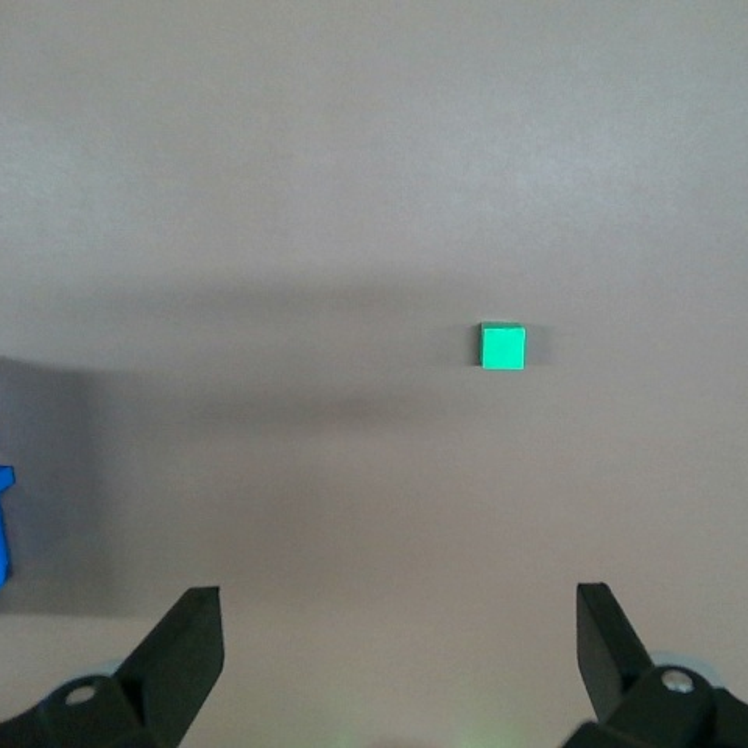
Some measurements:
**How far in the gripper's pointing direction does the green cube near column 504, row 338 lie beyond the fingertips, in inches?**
roughly 14.0 inches

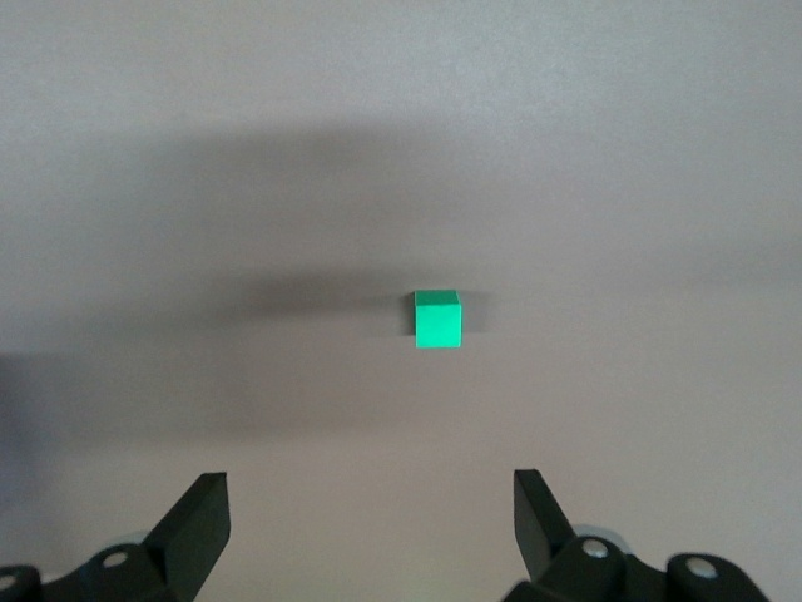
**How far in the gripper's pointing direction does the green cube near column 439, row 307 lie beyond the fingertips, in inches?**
roughly 8.4 inches

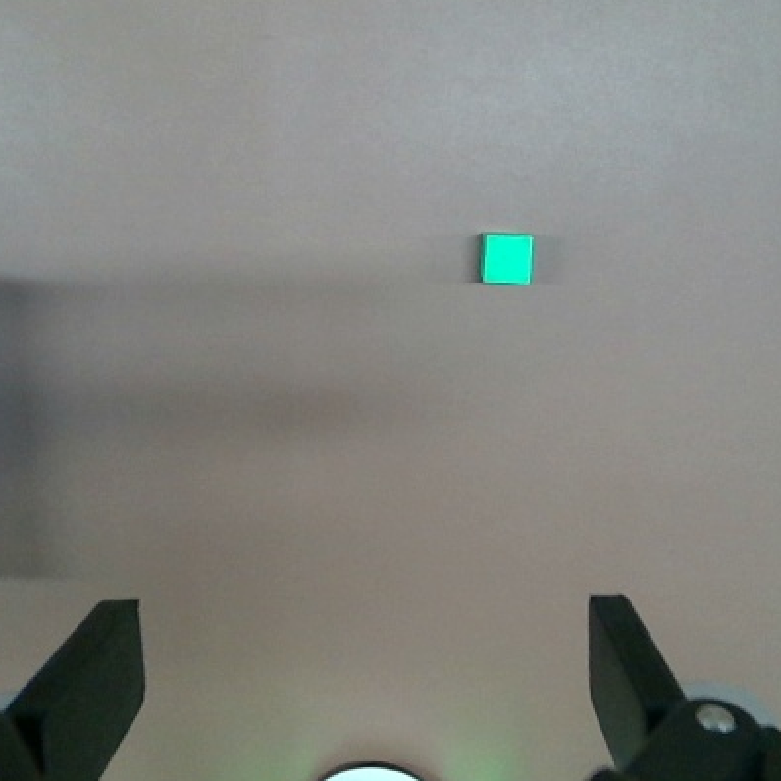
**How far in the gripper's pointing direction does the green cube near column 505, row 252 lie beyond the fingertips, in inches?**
roughly 16.3 inches

